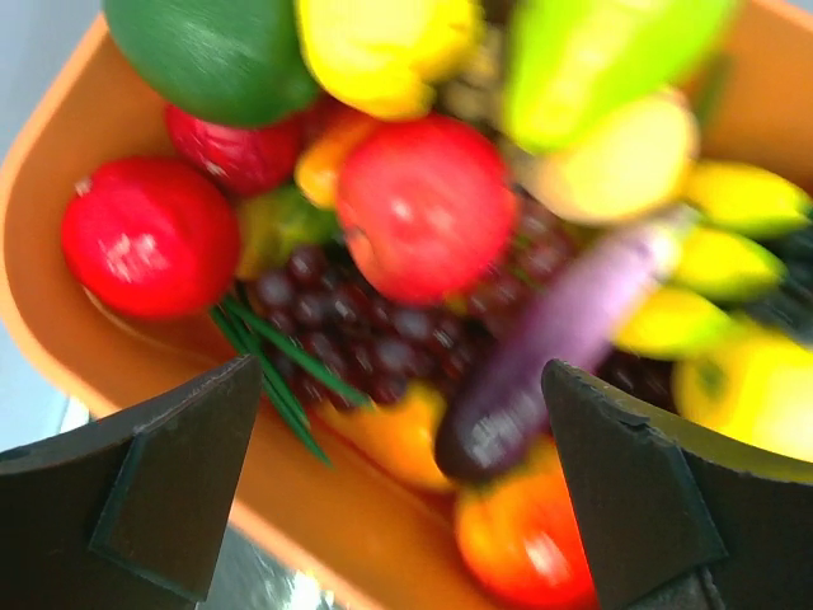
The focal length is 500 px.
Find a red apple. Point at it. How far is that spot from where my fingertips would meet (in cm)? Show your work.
Where the fingertips would meet: pixel (402, 374), depth ≈ 14.9 cm
Red apple: pixel (424, 200), depth ≈ 19.3 cm
Forward = object depth - fingertip depth = 19.3 - 14.9 = 4.4 cm
Right of the fingertips ≈ 0.8 cm
Down from the fingertips ≈ -6.2 cm
Distance = sqrt(forward^2 + right^2 + down^2) = sqrt(4.4^2 + 0.8^2 + (-6.2)^2) = 7.6 cm
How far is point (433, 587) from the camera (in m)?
0.206
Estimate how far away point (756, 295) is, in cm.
19.8
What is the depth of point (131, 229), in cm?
21.0
